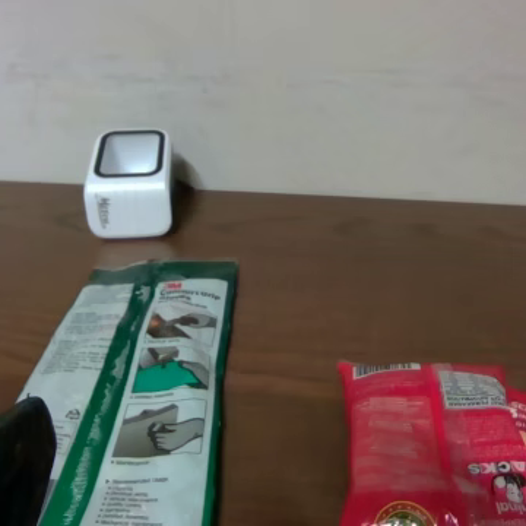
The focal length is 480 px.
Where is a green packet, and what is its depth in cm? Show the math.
Position in the image: (129, 373)
Edges: (28, 382), (220, 401)
Apparent size = √((220 - 28)² + (401 - 382)²) = 193 px
True size ≈ 12.9 cm
Distance from the camera = focal length · true size / apparent size = 480 · 12.9 / 193 = 32.1 cm
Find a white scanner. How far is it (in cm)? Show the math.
Position in the image: (129, 180)
Edges: (85, 184), (171, 184)
Apparent size = 171 - 85 = 86 px
True size ≈ 8.6 cm
Distance from the camera = focal length · true size / apparent size = 480 · 8.6 / 86 = 48.0 cm
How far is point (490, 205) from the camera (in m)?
0.588
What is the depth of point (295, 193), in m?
0.609
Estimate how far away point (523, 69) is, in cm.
50.3
